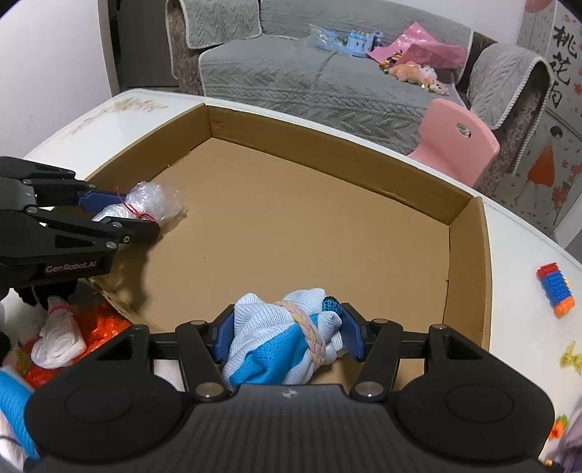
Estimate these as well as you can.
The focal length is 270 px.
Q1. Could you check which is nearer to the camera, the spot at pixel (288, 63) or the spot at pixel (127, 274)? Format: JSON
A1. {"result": "spot at pixel (127, 274)"}

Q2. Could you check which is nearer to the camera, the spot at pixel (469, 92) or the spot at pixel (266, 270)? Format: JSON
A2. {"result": "spot at pixel (266, 270)"}

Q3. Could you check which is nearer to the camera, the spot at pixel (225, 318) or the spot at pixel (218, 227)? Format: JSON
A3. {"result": "spot at pixel (225, 318)"}

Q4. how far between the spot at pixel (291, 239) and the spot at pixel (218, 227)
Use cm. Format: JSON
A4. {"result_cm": 6.2}

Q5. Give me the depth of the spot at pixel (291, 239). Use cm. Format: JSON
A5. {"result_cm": 22.0}

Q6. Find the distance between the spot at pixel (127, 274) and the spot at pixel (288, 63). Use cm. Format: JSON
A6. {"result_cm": 101.8}

